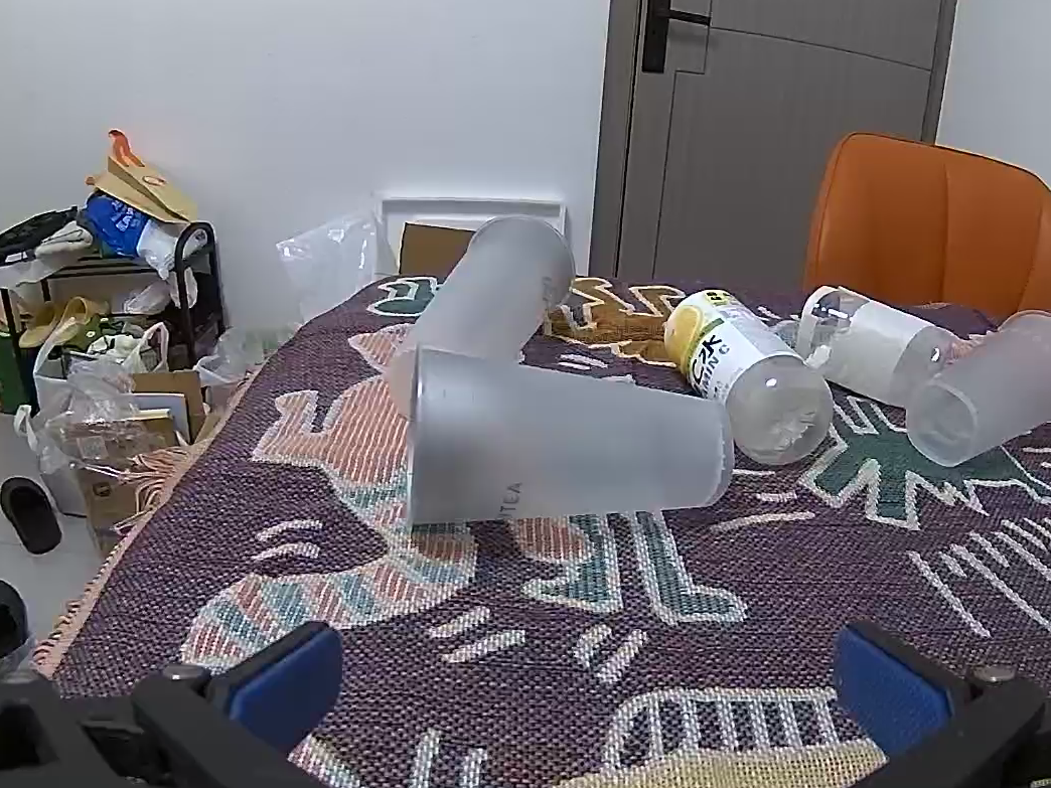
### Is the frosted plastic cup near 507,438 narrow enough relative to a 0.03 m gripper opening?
no

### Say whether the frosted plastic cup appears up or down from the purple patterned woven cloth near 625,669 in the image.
up

